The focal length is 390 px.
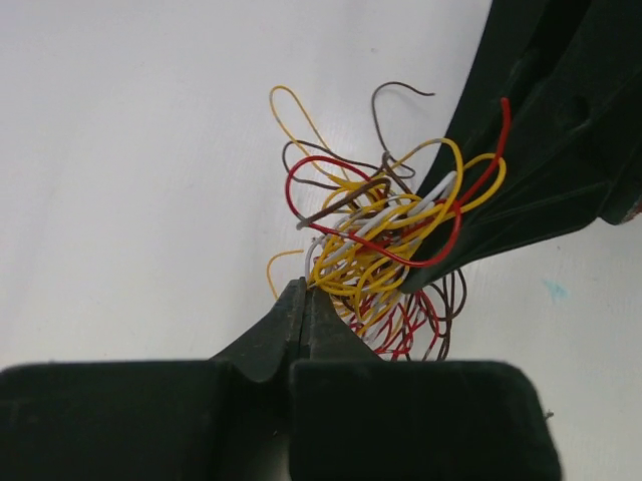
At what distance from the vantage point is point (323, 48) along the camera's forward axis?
31.0 centimetres

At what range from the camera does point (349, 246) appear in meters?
0.140

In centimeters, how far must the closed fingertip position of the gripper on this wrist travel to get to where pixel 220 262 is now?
15.2

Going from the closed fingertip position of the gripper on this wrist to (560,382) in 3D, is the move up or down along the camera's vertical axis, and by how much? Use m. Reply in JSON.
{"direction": "down", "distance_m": 0.076}

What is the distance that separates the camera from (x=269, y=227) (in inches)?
11.31

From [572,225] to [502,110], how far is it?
0.190 ft

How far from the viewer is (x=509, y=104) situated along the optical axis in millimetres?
117

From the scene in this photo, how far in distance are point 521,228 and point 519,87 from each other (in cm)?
5.4

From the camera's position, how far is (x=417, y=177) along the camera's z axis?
290 millimetres

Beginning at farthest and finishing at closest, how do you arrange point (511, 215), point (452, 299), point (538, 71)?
1. point (452, 299)
2. point (511, 215)
3. point (538, 71)

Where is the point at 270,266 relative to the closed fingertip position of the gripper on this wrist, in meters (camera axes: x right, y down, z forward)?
(-0.033, -0.002, 0.133)

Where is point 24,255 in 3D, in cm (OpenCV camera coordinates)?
(-22.4, 0.7, 29.0)

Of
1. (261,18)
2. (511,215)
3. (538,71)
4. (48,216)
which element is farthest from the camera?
(261,18)

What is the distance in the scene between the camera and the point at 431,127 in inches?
11.65

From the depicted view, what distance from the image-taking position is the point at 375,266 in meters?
0.141

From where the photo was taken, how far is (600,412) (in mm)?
258

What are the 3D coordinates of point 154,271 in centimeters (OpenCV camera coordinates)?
(-12.3, 1.8, 28.5)

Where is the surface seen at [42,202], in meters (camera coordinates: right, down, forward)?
(-0.215, -0.033, 0.297)

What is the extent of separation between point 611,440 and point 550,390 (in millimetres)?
48

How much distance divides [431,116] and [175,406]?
0.303 metres

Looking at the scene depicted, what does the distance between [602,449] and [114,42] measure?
0.468 m

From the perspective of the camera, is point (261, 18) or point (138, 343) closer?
point (138, 343)

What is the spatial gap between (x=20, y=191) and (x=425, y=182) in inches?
12.32

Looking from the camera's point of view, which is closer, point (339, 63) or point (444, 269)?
point (444, 269)

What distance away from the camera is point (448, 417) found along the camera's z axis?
0.102 feet

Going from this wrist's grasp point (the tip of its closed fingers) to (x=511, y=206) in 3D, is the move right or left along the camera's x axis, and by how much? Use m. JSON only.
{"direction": "right", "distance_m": 0.070}

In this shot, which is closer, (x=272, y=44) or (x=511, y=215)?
(x=511, y=215)
